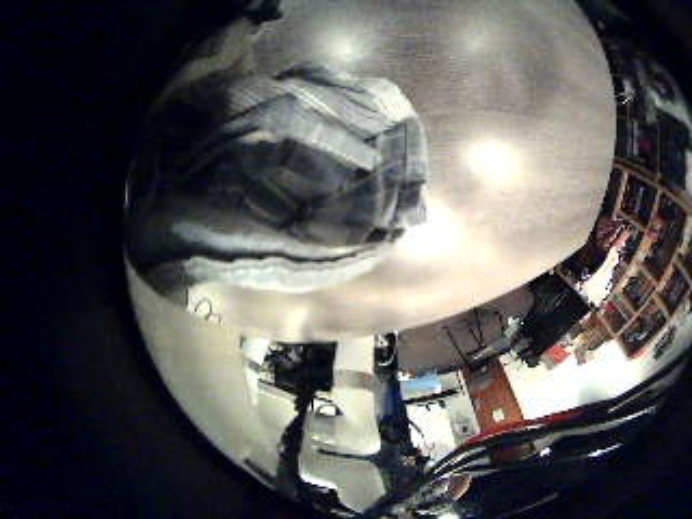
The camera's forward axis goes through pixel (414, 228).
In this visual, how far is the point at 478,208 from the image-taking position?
0.158 meters

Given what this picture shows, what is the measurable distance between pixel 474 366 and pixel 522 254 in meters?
1.960

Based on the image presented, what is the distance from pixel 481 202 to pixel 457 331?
2369mm

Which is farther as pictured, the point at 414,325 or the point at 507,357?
the point at 507,357

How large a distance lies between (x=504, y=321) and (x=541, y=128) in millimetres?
2761

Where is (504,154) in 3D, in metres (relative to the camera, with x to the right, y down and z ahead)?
(0.085, -0.070, 0.133)

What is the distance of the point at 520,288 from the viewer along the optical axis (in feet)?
5.519

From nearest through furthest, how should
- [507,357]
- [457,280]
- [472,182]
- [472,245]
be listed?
[472,182], [472,245], [457,280], [507,357]

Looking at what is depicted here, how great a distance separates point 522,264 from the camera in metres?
0.217

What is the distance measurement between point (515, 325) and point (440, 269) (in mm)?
2950

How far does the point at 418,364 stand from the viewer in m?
2.510

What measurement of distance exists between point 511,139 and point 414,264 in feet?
0.540

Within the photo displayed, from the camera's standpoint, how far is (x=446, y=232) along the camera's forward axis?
0.166m

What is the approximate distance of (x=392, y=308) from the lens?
0.217 metres

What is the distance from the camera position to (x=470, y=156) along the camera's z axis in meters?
0.131

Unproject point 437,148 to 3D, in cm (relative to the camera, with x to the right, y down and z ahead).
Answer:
(1.9, -6.6, 12.4)

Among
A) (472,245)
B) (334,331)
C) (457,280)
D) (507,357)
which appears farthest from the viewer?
(507,357)

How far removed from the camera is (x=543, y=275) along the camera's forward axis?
160.6cm

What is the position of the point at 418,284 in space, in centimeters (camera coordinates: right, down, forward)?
(0.4, 7.1, 19.9)

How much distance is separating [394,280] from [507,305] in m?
2.270

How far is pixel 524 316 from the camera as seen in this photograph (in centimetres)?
217.7

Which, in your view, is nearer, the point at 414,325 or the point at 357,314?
the point at 357,314

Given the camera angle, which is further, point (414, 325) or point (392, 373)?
point (392, 373)
